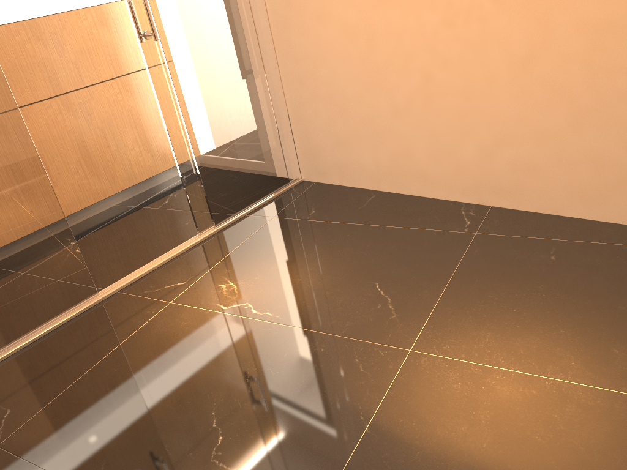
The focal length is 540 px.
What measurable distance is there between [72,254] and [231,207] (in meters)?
1.08

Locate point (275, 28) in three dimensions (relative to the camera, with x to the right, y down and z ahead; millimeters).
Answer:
(-250, -1371, 3603)

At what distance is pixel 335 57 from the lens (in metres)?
3.40

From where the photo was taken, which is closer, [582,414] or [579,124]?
[582,414]

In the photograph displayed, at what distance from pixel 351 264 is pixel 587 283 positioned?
1.11 m

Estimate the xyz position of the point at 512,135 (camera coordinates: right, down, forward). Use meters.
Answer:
(1.06, -0.53, 2.88)

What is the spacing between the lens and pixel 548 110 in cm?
271

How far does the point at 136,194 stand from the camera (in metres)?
4.52

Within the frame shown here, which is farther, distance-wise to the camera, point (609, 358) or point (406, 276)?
point (406, 276)

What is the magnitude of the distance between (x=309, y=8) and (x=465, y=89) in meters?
1.13

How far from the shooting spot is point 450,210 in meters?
3.21

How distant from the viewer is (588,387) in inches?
72.6

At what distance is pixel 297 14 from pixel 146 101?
1601 millimetres

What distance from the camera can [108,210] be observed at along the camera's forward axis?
4305mm

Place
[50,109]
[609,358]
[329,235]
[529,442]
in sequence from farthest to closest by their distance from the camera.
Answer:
1. [50,109]
2. [329,235]
3. [609,358]
4. [529,442]

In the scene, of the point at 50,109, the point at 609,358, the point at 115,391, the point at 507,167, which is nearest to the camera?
the point at 609,358

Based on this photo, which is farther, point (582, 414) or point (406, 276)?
point (406, 276)

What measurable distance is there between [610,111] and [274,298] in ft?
5.96

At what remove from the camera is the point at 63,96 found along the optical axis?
12.8ft

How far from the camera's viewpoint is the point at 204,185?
3.42 metres

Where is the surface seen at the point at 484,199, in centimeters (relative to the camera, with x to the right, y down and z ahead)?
(100, -21, 317)

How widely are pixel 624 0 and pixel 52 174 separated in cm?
364

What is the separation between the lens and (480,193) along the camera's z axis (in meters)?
3.17
